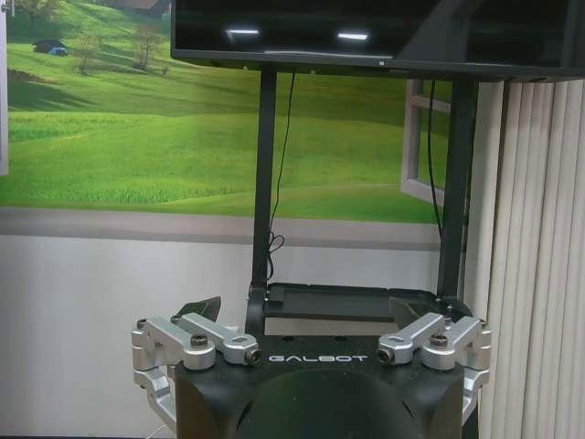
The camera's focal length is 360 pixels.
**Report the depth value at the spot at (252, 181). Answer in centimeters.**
106.9

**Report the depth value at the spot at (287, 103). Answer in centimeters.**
105.7

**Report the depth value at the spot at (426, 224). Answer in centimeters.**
110.2

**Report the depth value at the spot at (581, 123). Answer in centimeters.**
95.2

